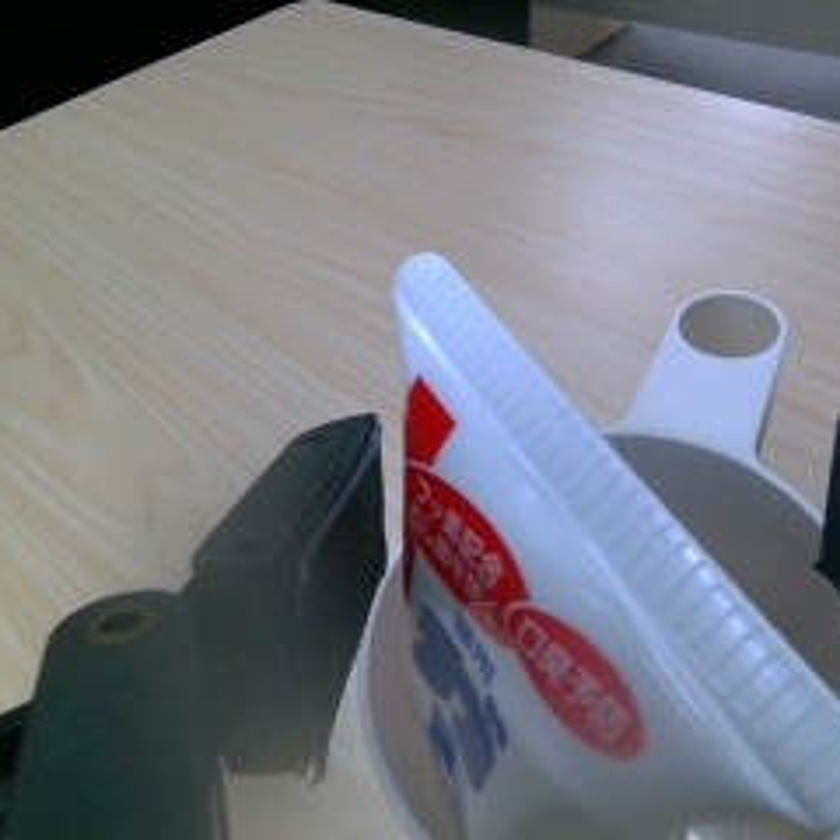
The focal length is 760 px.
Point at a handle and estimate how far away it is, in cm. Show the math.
Position in the image: (701, 404)
Edges: (655, 356), (771, 383)
Size in the image = √((771 − 655)² + (383 − 356)²) = 119 px
Physical size ≈ 2.2 cm
Depth = focal length × physical size / size in the image = 760 × 2.2 / 119 = 14.1 cm
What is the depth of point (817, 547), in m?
0.099
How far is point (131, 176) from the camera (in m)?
0.427
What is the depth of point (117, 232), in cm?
38.7
